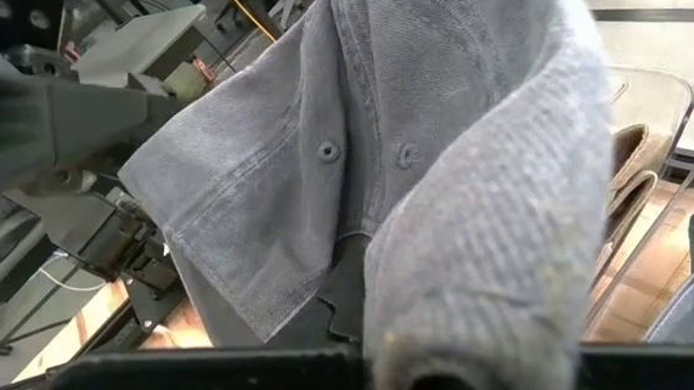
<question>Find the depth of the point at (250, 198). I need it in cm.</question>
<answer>14.6cm</answer>
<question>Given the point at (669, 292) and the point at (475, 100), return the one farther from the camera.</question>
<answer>the point at (669, 292)</answer>
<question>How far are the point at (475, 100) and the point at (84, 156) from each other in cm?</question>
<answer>14.7cm</answer>
